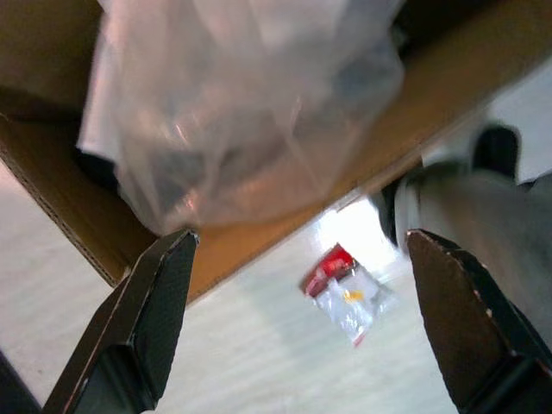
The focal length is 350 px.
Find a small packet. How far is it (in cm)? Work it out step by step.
Pixel: (341, 288)
Endpoints: (328, 315), (367, 271)
Apparent size = sqrt((367 - 328)^2 + (315 - 271)^2) = 59 px
Real size ≈ 11.3 cm
Depth = focal length * real size / apparent size = 350 * 11.3 / 59 = 67.0 cm
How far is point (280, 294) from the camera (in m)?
0.673
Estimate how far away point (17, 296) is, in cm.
66.0
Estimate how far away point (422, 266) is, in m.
0.103
